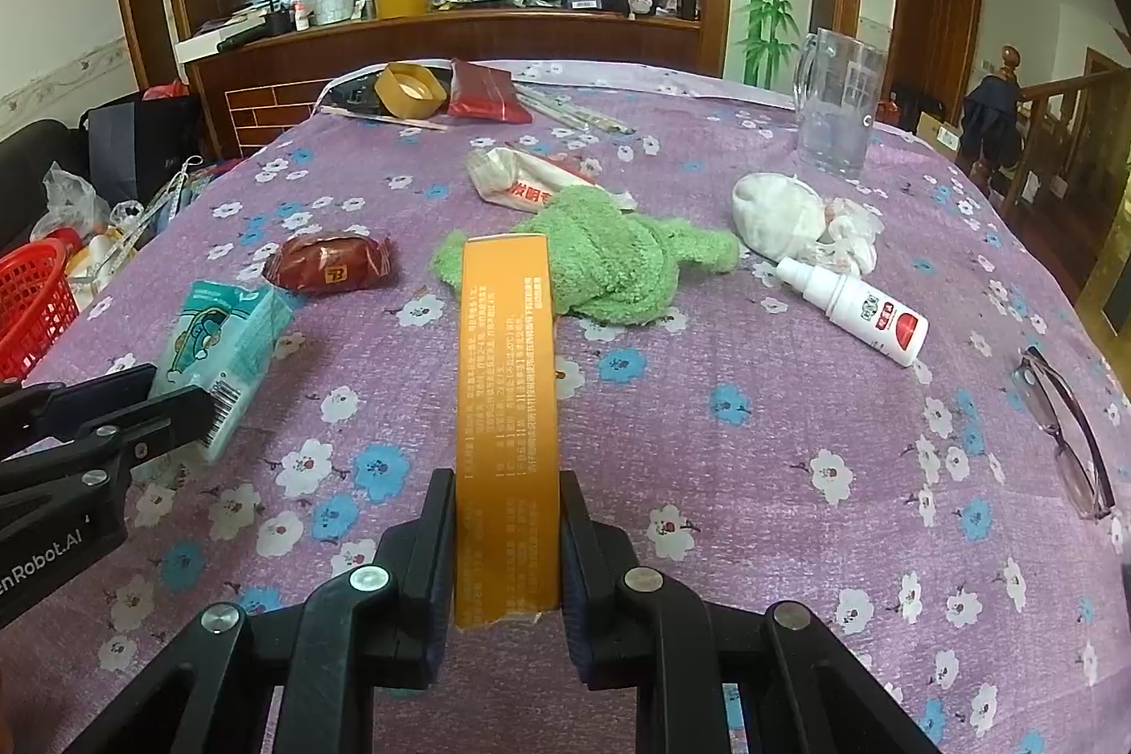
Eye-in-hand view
**Question:** To crop this photo so the white bottle near (853,306) is cut out but the red wrapper near (335,262) stays in, which side should be trimmed: right or left?
(A) right (B) left
**Answer:** A

**Question:** If the camera image were flipped horizontally, on which side of the white bottle near (853,306) would the red wrapper near (335,262) appear, right or left?
(A) left (B) right
**Answer:** B

